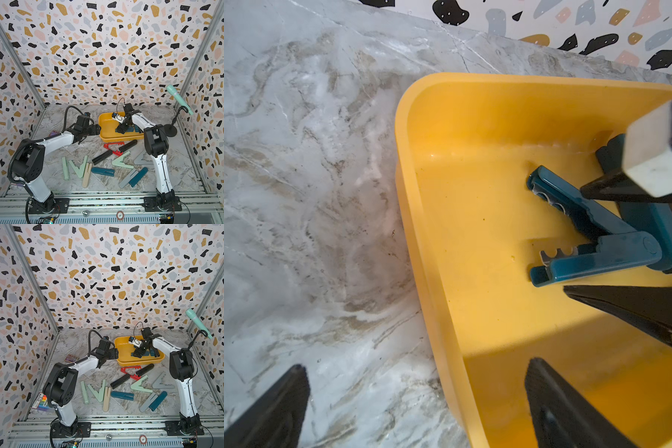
What is the lateral distance, with direction, from the gripper tips to the spread teal pruning pliers near (602, 256), in m? Just the number. Positive means right.
0.151
I need the approach-axis distance from the fingertips to the spread teal pruning pliers near (602, 256). I need it in m. Just the number.
0.108
